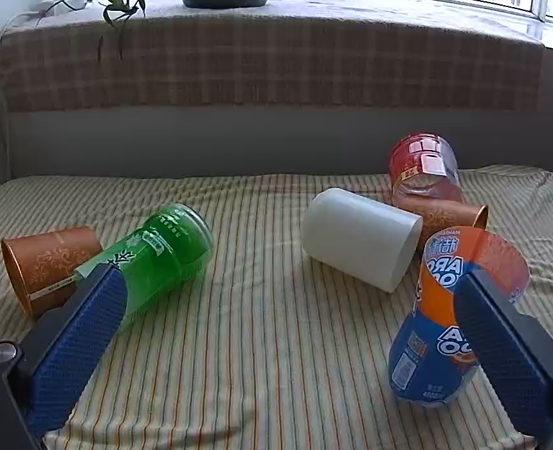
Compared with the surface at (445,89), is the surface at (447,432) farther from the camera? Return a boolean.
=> false
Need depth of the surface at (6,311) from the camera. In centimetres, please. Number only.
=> 30.0
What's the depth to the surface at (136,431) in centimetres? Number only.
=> 23.5
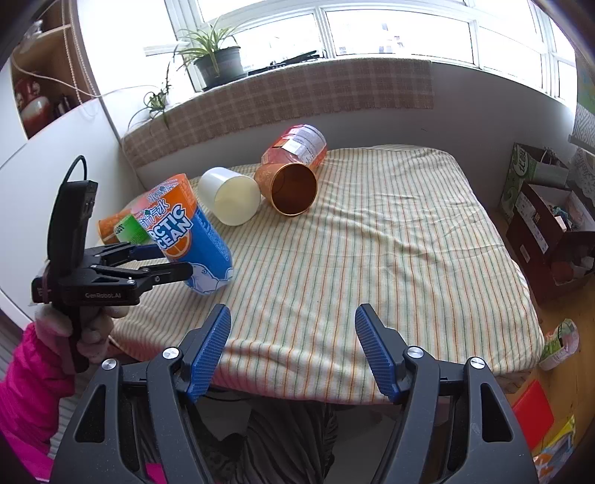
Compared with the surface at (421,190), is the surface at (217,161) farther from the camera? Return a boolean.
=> true
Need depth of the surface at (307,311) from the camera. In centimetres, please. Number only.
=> 21.0
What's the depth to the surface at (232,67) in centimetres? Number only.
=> 49.3
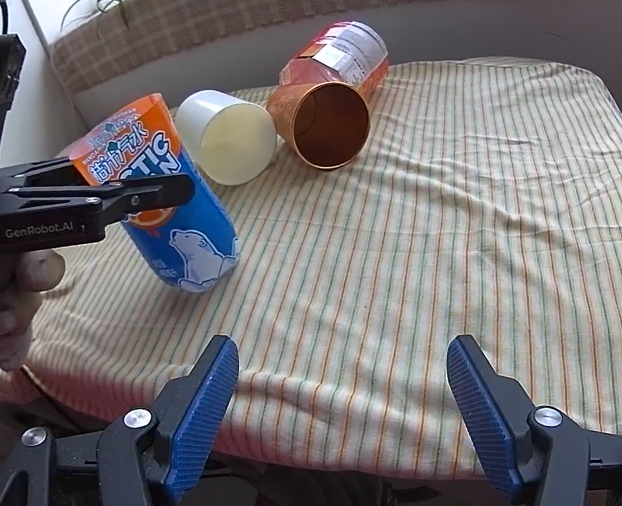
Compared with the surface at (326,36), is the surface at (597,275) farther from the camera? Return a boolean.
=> false
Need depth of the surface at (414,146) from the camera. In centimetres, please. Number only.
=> 31.0
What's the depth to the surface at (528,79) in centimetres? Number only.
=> 32.0
